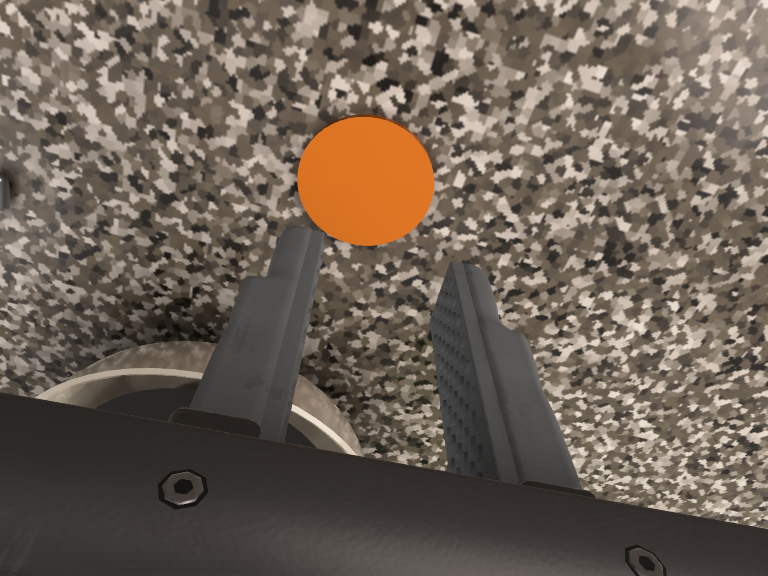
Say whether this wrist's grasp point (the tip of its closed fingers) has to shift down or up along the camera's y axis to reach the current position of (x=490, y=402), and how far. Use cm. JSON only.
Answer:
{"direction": "down", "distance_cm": 2.3}

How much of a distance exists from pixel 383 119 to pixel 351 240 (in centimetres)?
5.8

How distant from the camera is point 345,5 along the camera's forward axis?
21.4 cm

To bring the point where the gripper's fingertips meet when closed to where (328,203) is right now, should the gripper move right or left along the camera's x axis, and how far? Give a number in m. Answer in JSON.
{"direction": "left", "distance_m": 0.024}

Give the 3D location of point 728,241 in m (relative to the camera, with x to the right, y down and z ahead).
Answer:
(0.159, -0.021, 0.263)

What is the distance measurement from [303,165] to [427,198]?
5.6 centimetres

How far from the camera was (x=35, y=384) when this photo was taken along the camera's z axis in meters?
0.33

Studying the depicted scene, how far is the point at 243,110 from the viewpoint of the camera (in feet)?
0.78

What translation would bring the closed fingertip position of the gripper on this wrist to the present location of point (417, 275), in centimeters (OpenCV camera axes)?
(1.8, -0.3, 12.5)

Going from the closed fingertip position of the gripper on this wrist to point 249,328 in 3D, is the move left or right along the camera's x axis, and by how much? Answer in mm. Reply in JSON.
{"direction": "left", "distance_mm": 23}

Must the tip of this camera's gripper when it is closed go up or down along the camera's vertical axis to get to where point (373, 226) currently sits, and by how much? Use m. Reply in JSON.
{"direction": "up", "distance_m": 0.025}

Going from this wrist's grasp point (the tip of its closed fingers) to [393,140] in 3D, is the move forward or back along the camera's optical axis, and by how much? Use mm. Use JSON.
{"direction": "forward", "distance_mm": 85}

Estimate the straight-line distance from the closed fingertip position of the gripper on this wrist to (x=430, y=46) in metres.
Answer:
0.12

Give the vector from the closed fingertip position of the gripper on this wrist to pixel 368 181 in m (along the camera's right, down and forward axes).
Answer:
(-0.006, -0.044, 0.095)

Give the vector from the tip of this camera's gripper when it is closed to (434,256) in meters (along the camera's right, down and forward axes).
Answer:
(0.025, -0.012, 0.119)

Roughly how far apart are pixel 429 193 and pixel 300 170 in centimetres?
5.7

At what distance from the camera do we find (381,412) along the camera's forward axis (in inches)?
12.96

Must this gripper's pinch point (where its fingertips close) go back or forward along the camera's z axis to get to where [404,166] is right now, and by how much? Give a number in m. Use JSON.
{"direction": "forward", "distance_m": 0.091}

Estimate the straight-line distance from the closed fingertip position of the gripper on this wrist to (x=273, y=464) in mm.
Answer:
94

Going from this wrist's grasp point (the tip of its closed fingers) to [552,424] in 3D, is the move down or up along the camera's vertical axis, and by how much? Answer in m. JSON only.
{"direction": "down", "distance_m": 0.027}
